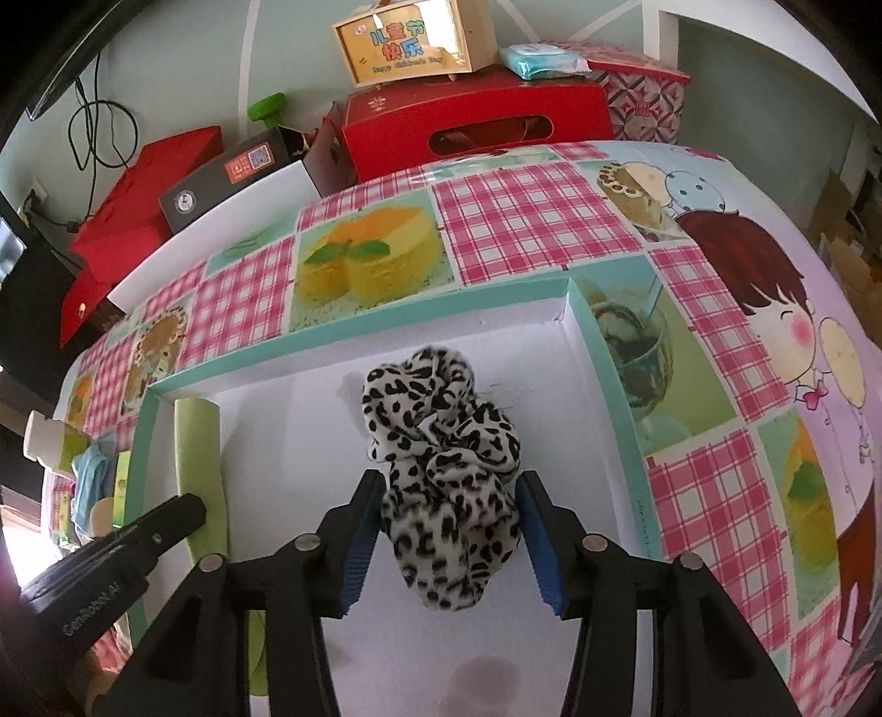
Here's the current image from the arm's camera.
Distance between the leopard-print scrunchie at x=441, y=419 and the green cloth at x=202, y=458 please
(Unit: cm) around 14 cm
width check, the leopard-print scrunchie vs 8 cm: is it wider nope
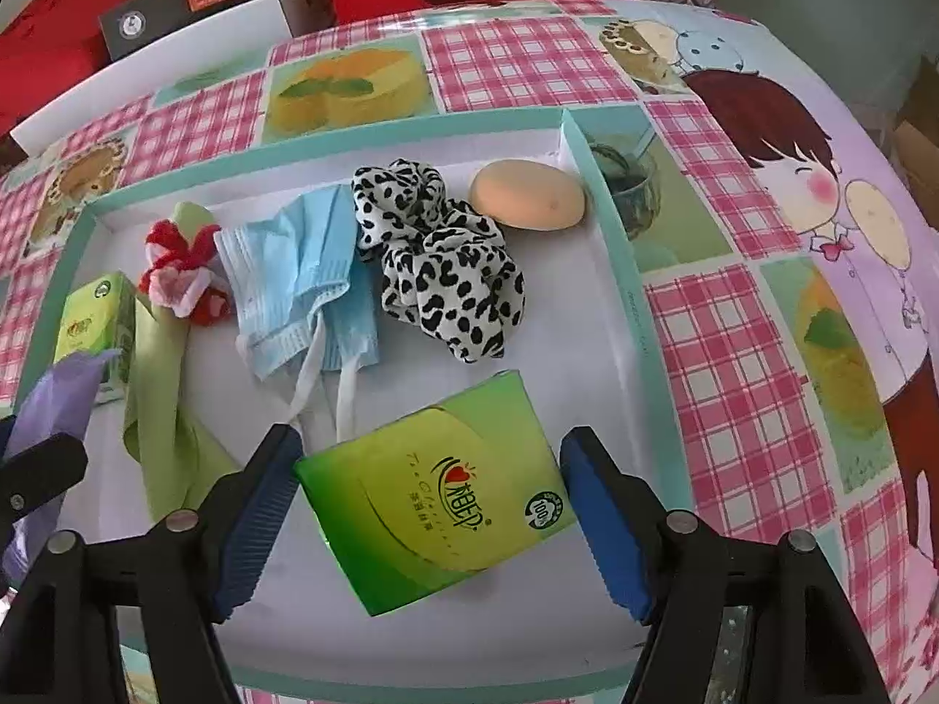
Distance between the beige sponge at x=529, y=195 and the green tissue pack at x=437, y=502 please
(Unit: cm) around 12 cm
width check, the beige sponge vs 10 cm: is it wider nope
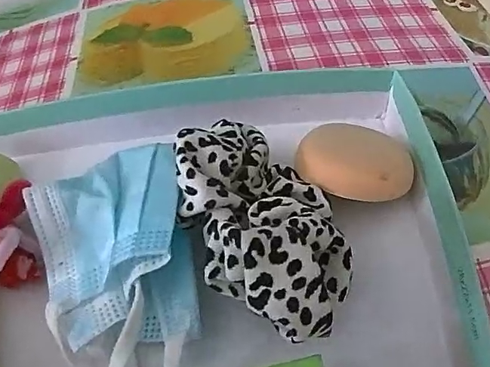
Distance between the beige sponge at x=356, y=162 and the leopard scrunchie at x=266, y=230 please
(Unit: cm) around 6 cm
